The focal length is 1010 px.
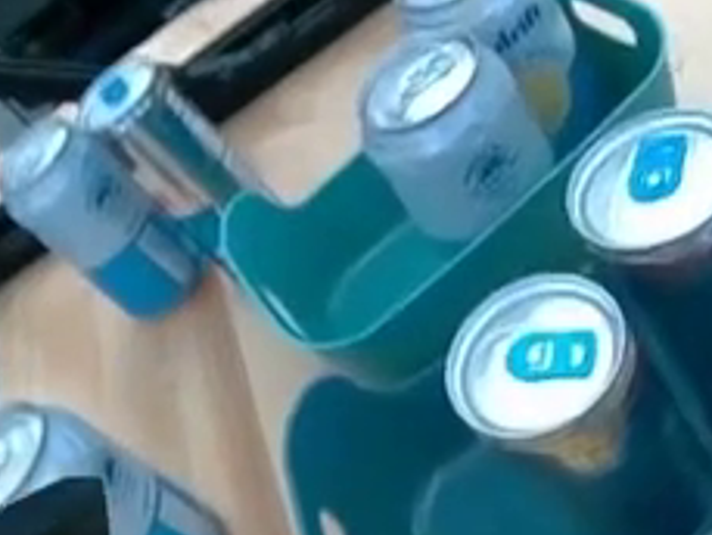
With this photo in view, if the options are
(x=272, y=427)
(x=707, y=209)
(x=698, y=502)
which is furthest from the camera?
(x=272, y=427)

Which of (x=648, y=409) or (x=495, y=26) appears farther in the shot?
(x=495, y=26)

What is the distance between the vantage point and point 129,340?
24.55 inches

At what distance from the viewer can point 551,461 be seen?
265 mm

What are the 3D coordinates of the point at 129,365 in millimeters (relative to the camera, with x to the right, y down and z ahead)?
(-138, 60, 608)

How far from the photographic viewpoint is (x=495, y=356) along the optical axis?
28.2 cm

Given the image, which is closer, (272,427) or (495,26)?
(495,26)

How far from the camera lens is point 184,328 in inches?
23.65

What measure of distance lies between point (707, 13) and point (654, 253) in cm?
29.6

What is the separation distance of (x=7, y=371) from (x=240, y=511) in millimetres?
269

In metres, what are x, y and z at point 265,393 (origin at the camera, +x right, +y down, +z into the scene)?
(-0.048, 0.067, 0.528)

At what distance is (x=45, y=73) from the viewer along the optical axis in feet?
2.210

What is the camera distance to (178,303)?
0.615m

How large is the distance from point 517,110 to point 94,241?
275mm

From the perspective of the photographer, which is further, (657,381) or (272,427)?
(272,427)

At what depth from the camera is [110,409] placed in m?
0.592

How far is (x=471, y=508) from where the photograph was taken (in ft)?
1.359

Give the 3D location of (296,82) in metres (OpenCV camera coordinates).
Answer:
(-0.041, -0.126, 0.704)

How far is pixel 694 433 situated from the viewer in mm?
314

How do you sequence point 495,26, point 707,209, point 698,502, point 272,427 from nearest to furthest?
1. point 707,209
2. point 698,502
3. point 495,26
4. point 272,427

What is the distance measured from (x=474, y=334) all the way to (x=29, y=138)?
374 mm

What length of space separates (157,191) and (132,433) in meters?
0.139

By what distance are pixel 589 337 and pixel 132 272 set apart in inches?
14.81
